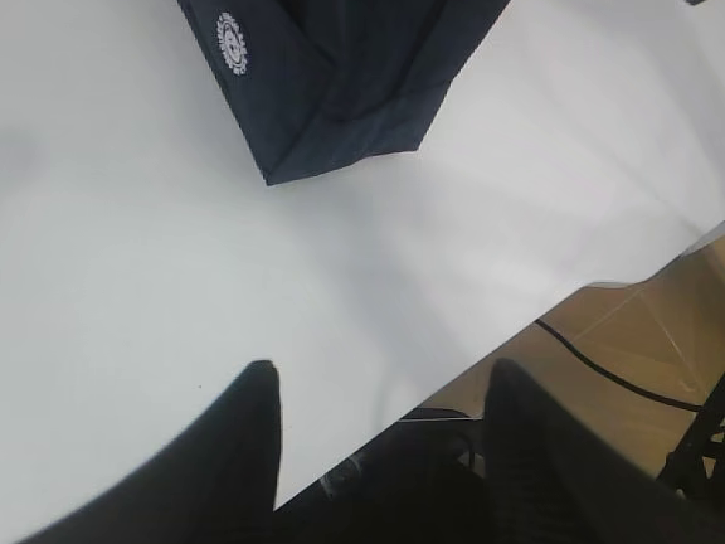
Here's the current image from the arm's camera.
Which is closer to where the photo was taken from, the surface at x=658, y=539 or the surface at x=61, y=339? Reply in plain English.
Looks like the surface at x=658, y=539.
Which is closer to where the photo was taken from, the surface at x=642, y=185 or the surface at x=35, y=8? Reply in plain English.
Looks like the surface at x=35, y=8.
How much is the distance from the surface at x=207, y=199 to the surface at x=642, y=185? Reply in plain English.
Somewhere around 34.8 cm.
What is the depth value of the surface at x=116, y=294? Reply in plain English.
Roughly 38.2 cm.
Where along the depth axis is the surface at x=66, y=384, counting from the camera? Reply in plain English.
I'd estimate 36.4 cm.
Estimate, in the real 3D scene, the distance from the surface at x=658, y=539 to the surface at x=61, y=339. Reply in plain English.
I get 36.7 cm.
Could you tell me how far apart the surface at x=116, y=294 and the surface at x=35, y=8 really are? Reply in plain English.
That's roughly 20.5 cm.
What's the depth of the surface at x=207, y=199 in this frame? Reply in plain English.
41.1 cm or so.
